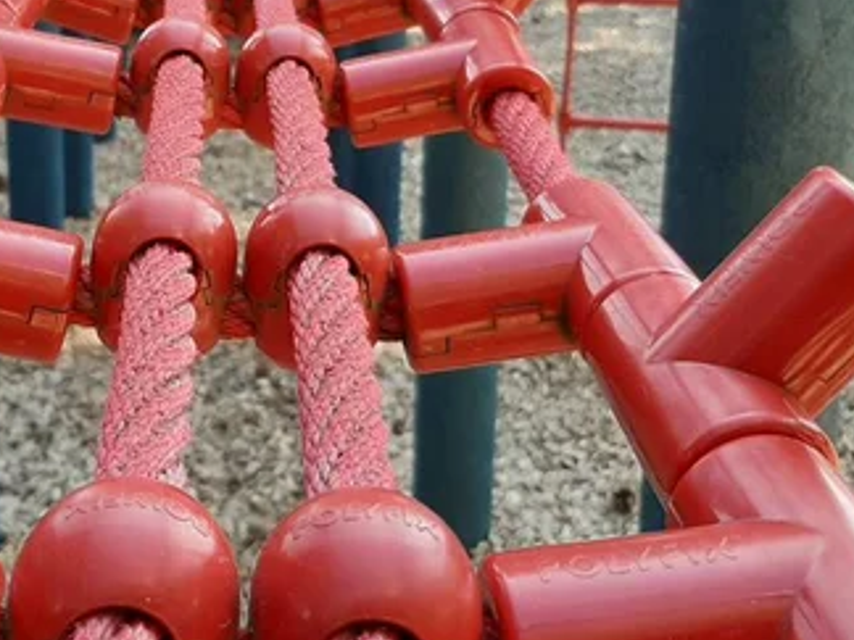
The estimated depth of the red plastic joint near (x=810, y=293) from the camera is 594 millimetres.
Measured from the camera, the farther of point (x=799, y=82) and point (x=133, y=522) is point (x=799, y=82).
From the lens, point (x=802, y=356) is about 595 millimetres away.
